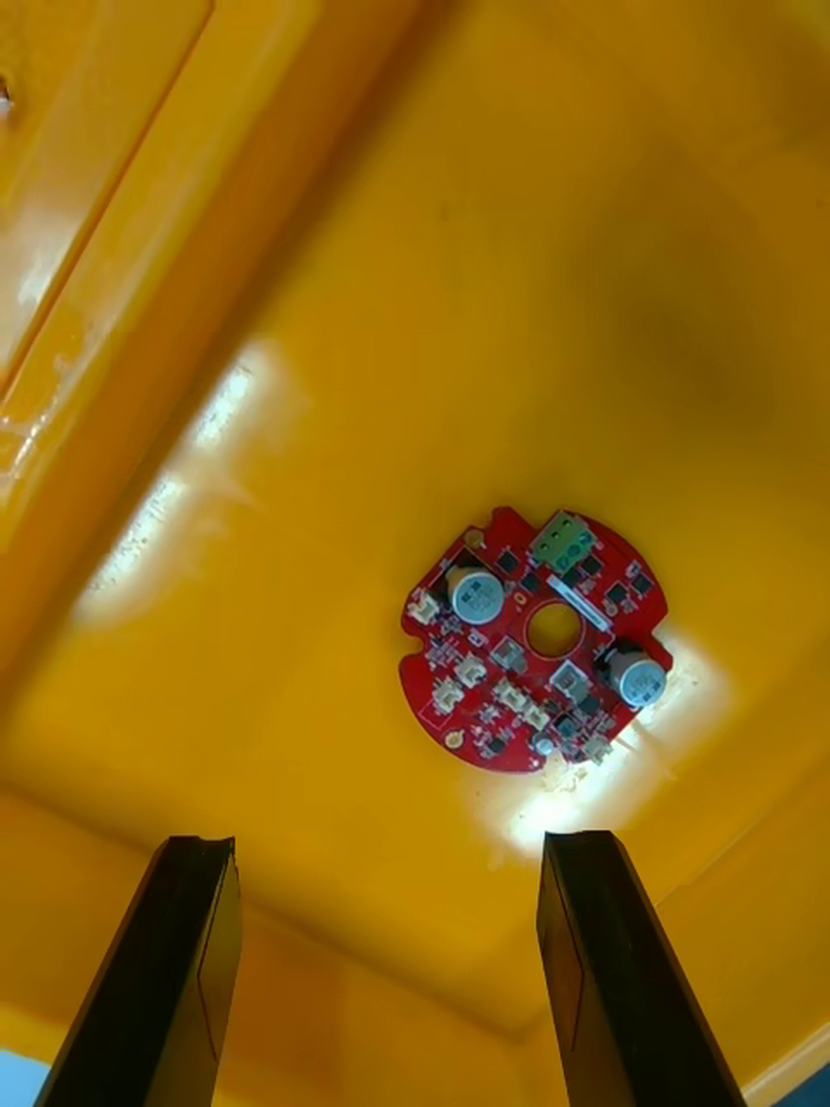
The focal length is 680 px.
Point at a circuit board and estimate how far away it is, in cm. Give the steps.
Position in the image: (483, 685)
Opposite edges: (444, 746), (624, 540)
Span in pixels = sqrt((624 - 444)^2 + (746 - 540)^2) = 274 px
Actual span: about 9.0 cm
Distance = focal length * actual span / span in pixels = 680 * 9.0 / 274 = 22.3 cm
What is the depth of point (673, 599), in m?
0.23
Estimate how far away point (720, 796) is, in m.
0.26
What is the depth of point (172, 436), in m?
0.20
